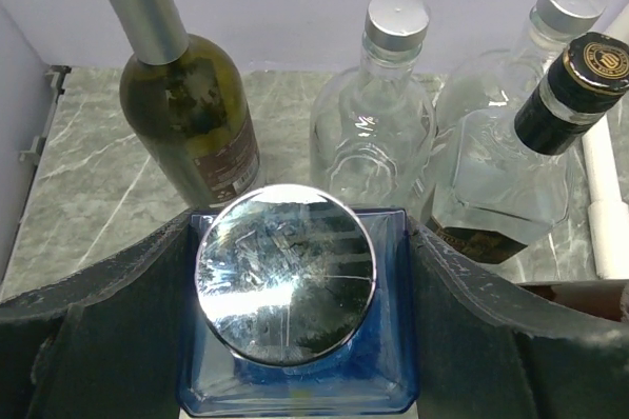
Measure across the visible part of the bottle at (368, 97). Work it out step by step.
Real span ≈ 7.7 cm
Endpoints: (317, 97), (427, 97)
Span in pixels = 427 - 317 = 110 px
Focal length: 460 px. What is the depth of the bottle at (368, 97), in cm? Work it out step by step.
Depth = focal length · real span / span in pixels = 460 · 7.7 / 110 = 32.2 cm
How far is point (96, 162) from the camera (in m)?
0.46
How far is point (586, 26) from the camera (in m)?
0.25
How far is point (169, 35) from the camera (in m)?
0.23
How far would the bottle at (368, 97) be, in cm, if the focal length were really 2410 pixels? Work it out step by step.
Depth = focal length · real span / span in pixels = 2410 · 7.7 / 110 = 168.7 cm
